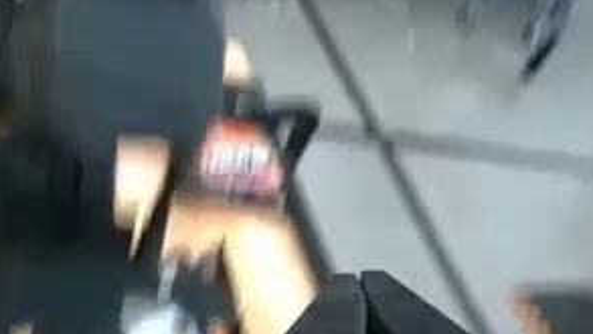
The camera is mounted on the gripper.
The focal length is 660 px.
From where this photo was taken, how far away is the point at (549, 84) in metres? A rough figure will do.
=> 3.8
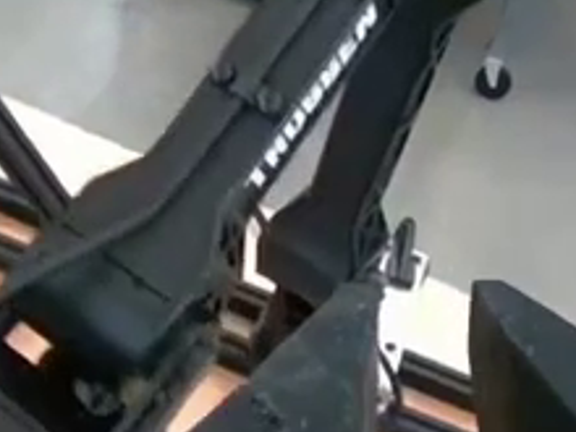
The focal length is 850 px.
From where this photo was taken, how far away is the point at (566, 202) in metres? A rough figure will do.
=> 2.5
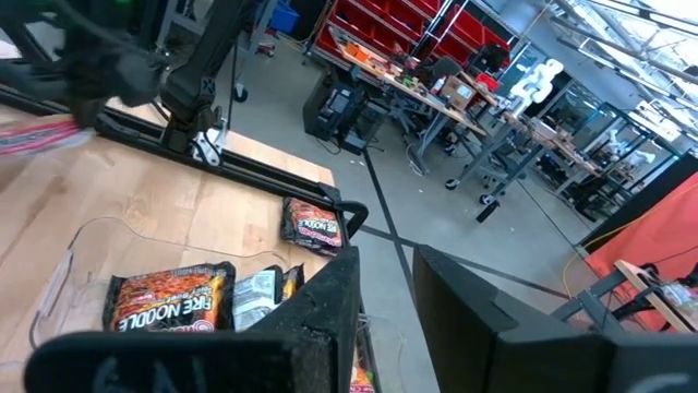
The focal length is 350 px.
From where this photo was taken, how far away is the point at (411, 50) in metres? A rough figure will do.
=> 4.4
